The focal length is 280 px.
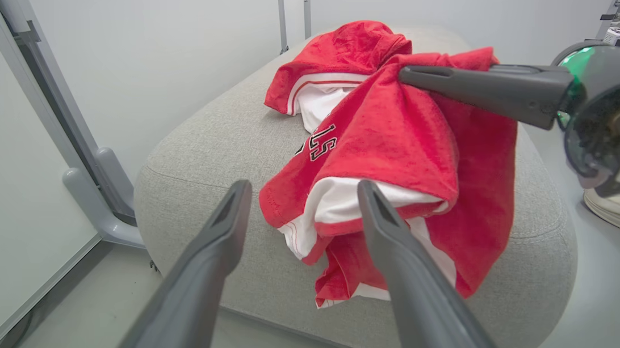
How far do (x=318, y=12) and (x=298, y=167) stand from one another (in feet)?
4.308

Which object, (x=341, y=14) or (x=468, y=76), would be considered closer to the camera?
(x=468, y=76)

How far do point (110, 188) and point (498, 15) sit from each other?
1.421 metres

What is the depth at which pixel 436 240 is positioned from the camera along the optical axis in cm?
18.7

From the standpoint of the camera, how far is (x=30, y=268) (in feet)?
1.638

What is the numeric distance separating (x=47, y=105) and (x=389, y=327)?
2.195ft

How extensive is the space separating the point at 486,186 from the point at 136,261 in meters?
0.743

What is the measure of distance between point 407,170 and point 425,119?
32 millimetres

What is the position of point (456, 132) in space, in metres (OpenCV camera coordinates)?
(0.087, -0.024, 0.162)

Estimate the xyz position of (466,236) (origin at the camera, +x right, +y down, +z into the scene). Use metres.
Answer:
(0.104, 0.041, 0.182)

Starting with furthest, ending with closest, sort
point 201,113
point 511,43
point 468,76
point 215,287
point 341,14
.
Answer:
point 341,14, point 511,43, point 201,113, point 468,76, point 215,287

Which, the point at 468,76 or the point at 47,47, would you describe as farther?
the point at 47,47

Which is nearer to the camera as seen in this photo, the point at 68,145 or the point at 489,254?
the point at 489,254

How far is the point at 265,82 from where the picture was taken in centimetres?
53.8

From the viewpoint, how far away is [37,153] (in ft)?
1.595

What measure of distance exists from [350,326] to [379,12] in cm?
125.7

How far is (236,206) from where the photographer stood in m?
0.094

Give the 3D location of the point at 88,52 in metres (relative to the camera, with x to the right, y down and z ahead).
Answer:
(-0.448, -0.245, 0.543)

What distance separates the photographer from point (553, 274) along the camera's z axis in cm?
24.4

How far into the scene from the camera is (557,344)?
459 millimetres

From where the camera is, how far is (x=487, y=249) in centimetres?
18.0

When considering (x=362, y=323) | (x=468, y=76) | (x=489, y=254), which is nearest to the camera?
(x=468, y=76)

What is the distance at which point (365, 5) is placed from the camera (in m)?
1.190
